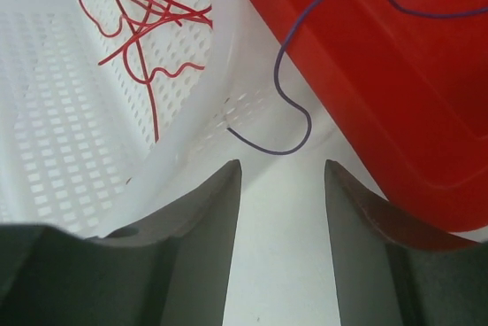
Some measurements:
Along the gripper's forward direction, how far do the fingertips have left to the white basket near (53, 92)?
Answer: about 15.4 centimeters
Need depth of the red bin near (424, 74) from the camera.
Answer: about 17.0 centimeters
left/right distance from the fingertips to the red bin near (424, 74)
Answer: right 7.1 centimeters
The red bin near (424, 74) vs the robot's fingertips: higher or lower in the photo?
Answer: higher
